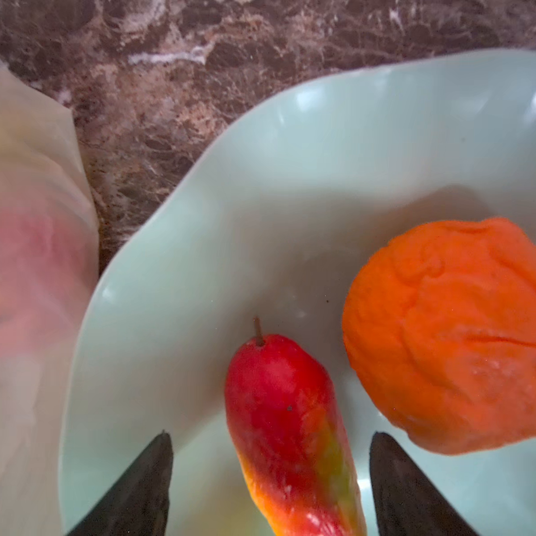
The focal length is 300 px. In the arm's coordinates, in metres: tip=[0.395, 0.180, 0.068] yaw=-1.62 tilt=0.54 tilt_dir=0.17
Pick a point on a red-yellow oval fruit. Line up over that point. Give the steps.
Red-yellow oval fruit: pixel (285, 418)
Going straight down, the gripper lands at: (273, 441)
Offset right in the picture ≈ 0.004 m
Offset up in the picture ≈ 0.007 m
Picture right, in the arm's axes = (cos(yaw), sin(yaw)) = (cos(-1.62), sin(-1.62)) = (-0.049, -0.999)
Picture up, in the arm's axes = (-sin(yaw), cos(yaw)) = (0.999, -0.049)
Move = offset right × picture right + offset up × picture up = 0.004 × (-0.049, -0.999) + 0.007 × (0.999, -0.049) = (0.007, -0.004) m
Goal = tip + move = (0.395, 0.180) + (0.007, -0.004) = (0.402, 0.176) m
Length of the move = √(0.007² + (-0.004)²) = 0.008 m
Lined up before the move (within 0.02 m)? 0.008 < 0.02, so yes
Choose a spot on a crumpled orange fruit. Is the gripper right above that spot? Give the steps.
Crumpled orange fruit: pixel (476, 338)
Going straight down, the gripper lands at: (273, 441)
Offset right in the picture ≈ 0.053 m
Offset up in the picture ≈ 0.036 m
Picture right, in the arm's axes = (cos(yaw), sin(yaw)) = (cos(-1.62), sin(-1.62)) = (-0.049, -0.999)
Picture up, in the arm's axes = (-sin(yaw), cos(yaw)) = (0.999, -0.049)
Move = offset right × picture right + offset up × picture up = 0.053 × (-0.049, -0.999) + 0.036 × (0.999, -0.049) = (0.033, -0.055) m
Goal = tip + move = (0.395, 0.180) + (0.033, -0.055) = (0.428, 0.125) m
Length of the move = √(0.033² + (-0.055)²) = 0.064 m
Lined up (within 0.02 m)? 0.064 ≥ 0.02, so no
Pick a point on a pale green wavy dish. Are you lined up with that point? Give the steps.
Pale green wavy dish: pixel (262, 186)
Going straight down, the gripper lands at: (273, 441)
Offset right in the picture ≈ -0.004 m
Offset up in the picture ≈ 0.078 m
Picture right, in the arm's axes = (cos(yaw), sin(yaw)) = (cos(-1.62), sin(-1.62)) = (-0.049, -0.999)
Picture up, in the arm's axes = (-sin(yaw), cos(yaw)) = (0.999, -0.049)
Move = offset right × picture right + offset up × picture up = -0.004 × (-0.049, -0.999) + 0.078 × (0.999, -0.049) = (0.078, 0.000) m
Goal = tip + move = (0.395, 0.180) + (0.078, 0.000) = (0.473, 0.180) m
Length of the move = √(0.078² + 0.000²) = 0.078 m
Lined up (within 0.02 m)? 0.078 ≥ 0.02, so no
